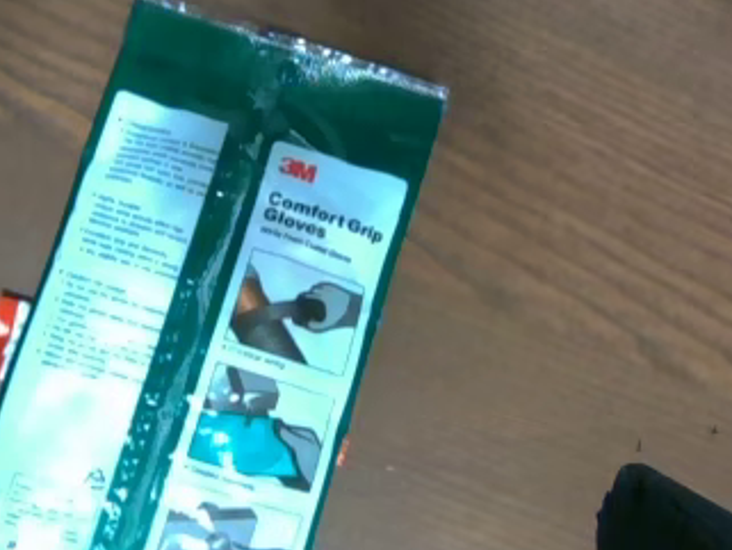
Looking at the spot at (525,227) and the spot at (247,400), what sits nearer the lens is the spot at (247,400).
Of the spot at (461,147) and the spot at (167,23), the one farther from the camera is the spot at (461,147).
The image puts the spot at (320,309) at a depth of 0.302 m.
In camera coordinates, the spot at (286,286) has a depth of 0.299 m.
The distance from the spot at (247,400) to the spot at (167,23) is 0.162 m.
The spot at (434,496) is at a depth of 0.334 m.
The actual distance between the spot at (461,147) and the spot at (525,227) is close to 0.047 m.
